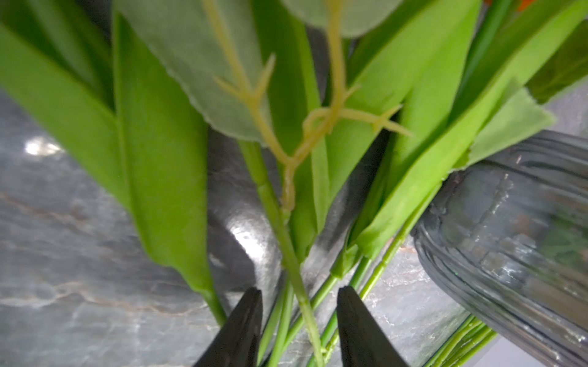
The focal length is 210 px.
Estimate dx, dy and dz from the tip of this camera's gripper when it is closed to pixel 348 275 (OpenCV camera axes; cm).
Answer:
(3.2, 0.4, 3.0)

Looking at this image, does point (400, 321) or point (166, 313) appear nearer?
point (166, 313)

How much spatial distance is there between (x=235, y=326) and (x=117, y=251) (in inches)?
1.82

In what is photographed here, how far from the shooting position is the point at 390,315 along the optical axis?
0.586 feet

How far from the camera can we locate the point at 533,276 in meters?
0.09

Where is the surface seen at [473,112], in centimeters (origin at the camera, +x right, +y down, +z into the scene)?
(5.6, -2.0, 6.5)

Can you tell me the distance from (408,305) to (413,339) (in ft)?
0.26

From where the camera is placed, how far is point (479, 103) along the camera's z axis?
6.3cm

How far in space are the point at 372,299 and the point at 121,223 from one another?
0.523 ft

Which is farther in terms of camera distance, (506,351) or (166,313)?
(506,351)

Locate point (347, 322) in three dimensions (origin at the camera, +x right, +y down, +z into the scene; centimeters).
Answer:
(2.0, 5.2, 8.1)

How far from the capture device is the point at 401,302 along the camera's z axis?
0.582ft

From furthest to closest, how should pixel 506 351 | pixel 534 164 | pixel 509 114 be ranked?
pixel 506 351 > pixel 534 164 > pixel 509 114

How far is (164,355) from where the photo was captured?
0.10 metres

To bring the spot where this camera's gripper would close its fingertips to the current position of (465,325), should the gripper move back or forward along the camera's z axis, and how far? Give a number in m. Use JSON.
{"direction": "forward", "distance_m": 0.185}

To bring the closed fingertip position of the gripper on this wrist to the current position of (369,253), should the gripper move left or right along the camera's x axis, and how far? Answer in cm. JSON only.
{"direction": "right", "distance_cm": 3.3}

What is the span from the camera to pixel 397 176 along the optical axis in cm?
7.6

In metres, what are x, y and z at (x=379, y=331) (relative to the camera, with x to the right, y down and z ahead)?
(0.027, 0.046, 0.068)

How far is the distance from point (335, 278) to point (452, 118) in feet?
0.28

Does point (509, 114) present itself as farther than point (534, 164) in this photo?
No

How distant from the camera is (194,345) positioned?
100 millimetres

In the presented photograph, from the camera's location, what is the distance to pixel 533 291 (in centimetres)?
8.7

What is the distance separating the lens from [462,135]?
6.9cm

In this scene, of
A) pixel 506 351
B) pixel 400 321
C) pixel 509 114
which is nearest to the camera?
pixel 509 114

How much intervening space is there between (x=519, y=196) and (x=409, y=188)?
0.06 m

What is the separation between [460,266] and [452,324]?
240 mm

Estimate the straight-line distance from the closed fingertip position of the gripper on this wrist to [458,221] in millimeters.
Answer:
90
